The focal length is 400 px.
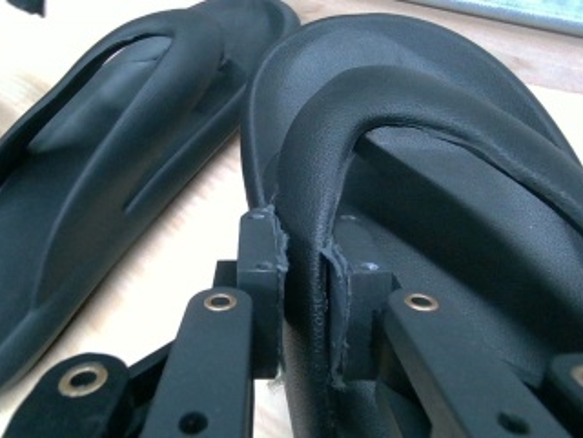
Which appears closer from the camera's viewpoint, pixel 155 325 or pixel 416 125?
pixel 416 125

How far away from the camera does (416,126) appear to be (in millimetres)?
116

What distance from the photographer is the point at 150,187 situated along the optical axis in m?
0.19

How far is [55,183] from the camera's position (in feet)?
0.66

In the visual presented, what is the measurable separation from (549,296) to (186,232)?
0.504 ft

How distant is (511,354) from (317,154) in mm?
72

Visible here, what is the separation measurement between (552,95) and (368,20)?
0.09m

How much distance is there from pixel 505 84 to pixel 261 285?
0.16m

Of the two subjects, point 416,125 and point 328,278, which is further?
point 416,125

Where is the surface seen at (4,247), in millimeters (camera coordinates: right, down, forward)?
(-143, 14, 187)

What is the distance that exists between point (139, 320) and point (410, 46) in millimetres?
176

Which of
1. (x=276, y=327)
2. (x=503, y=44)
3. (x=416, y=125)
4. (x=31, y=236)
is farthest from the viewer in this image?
(x=503, y=44)

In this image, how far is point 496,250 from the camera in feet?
0.40

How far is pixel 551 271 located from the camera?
11.3 cm

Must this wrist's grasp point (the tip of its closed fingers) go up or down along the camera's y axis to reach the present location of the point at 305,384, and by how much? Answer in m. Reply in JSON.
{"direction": "down", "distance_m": 0.030}

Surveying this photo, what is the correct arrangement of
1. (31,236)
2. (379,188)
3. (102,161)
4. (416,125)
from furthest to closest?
1. (31,236)
2. (102,161)
3. (379,188)
4. (416,125)

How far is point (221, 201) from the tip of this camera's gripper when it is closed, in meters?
0.10

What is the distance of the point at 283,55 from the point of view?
17.0 centimetres

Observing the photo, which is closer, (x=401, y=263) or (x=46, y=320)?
(x=401, y=263)

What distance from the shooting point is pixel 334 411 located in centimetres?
9.0

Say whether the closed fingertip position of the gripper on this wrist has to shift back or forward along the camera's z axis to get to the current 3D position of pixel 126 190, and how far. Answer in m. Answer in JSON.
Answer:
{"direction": "forward", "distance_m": 0.065}

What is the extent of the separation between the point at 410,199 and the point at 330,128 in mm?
45

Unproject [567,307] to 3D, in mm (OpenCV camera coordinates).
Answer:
(72, 23, 109)

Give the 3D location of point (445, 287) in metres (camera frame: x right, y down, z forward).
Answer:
(0.046, 0.021, 0.123)

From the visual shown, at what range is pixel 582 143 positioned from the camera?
0.18m

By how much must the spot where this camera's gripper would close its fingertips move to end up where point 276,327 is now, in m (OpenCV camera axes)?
(-0.004, 0.015, -0.035)

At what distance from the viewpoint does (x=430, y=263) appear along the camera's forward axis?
12.9cm
